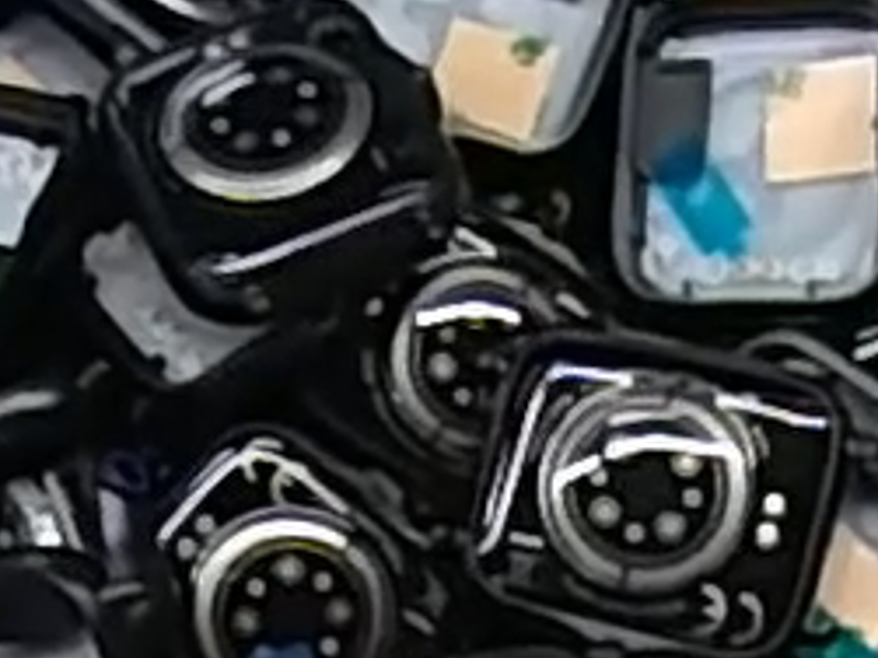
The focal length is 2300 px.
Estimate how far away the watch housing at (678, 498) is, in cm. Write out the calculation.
Opposite edges: (487, 459), (827, 543)
Actual size ≈ 4.1 cm
Apparent size = √((827 − 487)² + (543 − 459)²) = 350 px
Depth = focal length × actual size / apparent size = 2300 × 4.1 / 350 = 26.9 cm
